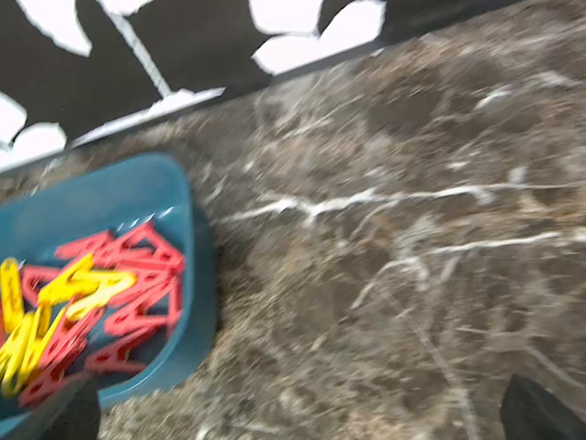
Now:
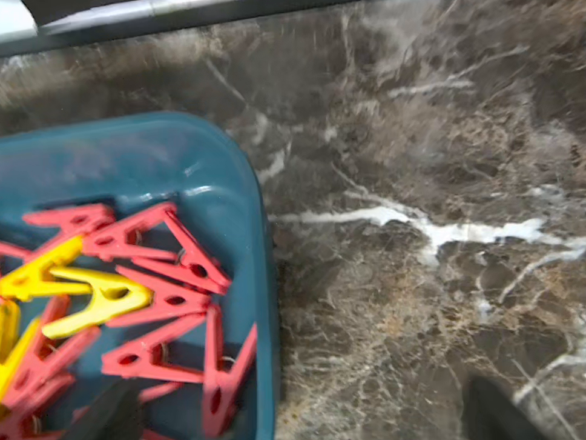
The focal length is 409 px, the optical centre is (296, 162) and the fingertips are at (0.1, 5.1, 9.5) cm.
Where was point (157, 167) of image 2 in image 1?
[140, 199]
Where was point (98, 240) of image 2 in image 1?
[103, 253]
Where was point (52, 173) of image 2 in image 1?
[74, 214]
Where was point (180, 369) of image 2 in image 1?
[153, 317]
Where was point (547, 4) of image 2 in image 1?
[372, 70]
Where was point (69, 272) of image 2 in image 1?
[84, 275]
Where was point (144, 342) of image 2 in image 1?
[131, 306]
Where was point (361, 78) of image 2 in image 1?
[267, 131]
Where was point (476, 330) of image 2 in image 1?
[338, 259]
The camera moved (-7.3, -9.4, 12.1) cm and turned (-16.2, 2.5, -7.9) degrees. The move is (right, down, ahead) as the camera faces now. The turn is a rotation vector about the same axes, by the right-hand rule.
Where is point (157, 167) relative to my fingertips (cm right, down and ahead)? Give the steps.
Match in image 1: (140, 199)
Lens distortion: small
Without the rotation = (140, 199) rotated by (16.2, -2.5, 7.9) degrees = (120, 58)
Disparity in y = 58 - 167 = -109 px
Pixels from centre = 58 - 162 = -104 px
Depth = (focal length · move down - pixels from centre · move ahead) / disparity = (409 · (-9.4) - (-104) · 12.1) / (-109) = (-3844.6 - (-1258.4)) / (-109) = -2586.2 / (-109) = 23.7 cm
Right of the camera = (x - centre x) · depth / focal length = (157 - 296) · 23.7 / 409 = -8.1 cm
Down from the camera = (y - centre y) · depth / focal length = (167 - 162) · 23.7 / 409 = 0.3 cm
From the fingertips = (right, down, depth) - fingertips = (-8.1, 0.3, 23.7) - (0.1, 5.1, 9.5) = (-8.2, -4.8, 14.2) cm
Is that point where the fingertips would close? no
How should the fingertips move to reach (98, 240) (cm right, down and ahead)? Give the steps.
Match in image 1: (103, 253)
Lens distortion: small
Without the rotation = (103, 253) rotated by (16.2, -2.5, 7.9) degrees = (81, 108)
Disparity in y = 108 - 240 = -132 px
Pixels from centre = 108 - 162 = -54 px
Depth = (focal length · move down - pixels from centre · move ahead) / disparity = (409 · (-9.4) - (-54) · 12.1) / (-132) = (-3844.6 - (-653.4)) / (-132) = -3191.2 / (-132) = 24.2 cm
Right of the camera ≈ -11.8 cm
Down from the camera ≈ 4.3 cm
From the fingertips = (right, down, depth) - fingertips = (-11.8, 4.3, 24.2) - (0.1, 5.1, 9.5) = (-11.9, -0.8, 14.7) cm
Is that point where the fingertips would close? no
